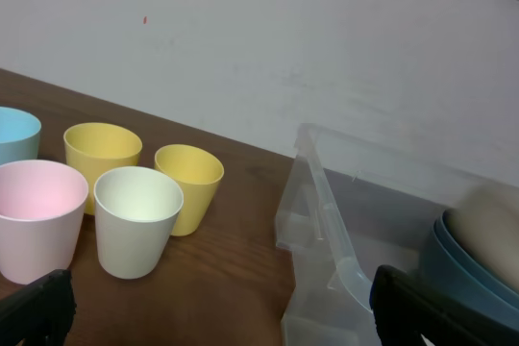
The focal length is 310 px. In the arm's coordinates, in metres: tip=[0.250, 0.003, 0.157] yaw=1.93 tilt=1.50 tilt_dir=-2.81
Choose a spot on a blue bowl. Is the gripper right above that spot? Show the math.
Blue bowl: at (441, 272)
Spot straight below the gripper: below the picture
Gap right in the picture ≈ 0.282 m
Gap up in the picture ≈ 0.165 m
Picture right, in the arm's axes = (cos(yaw), sin(yaw)) = (cos(1.93), sin(1.93)) = (-0.352, 0.936)
Picture up, in the arm's axes = (-sin(yaw), cos(yaw)) = (-0.936, -0.352)
Move = gap right · picture right + gap up · picture up = 0.282 · (-0.352, 0.936) + 0.165 · (-0.936, -0.352) = (-0.254, 0.206) m
New position = tip + move = (0.250, 0.003) + (-0.254, 0.206) = (-0.004, 0.209) m
Distance to move = √((-0.254)² + 0.206²) = 0.327 m
Lined up (within 0.02 m)? 0.327 ≥ 0.02, so no
